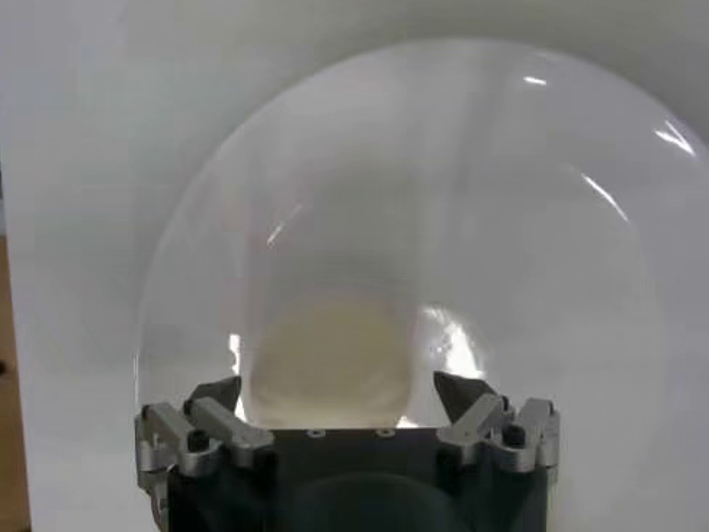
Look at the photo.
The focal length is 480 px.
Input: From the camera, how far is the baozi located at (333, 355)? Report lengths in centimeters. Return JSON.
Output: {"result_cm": 24.2}
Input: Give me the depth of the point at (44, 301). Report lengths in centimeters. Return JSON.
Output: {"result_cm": 24.0}
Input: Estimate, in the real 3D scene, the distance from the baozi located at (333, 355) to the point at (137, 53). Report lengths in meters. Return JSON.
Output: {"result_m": 0.183}
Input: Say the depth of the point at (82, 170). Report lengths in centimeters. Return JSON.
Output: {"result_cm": 23.8}
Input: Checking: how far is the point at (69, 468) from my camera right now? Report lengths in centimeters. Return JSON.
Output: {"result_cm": 24.4}
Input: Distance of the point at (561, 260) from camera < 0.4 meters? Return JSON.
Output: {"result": true}
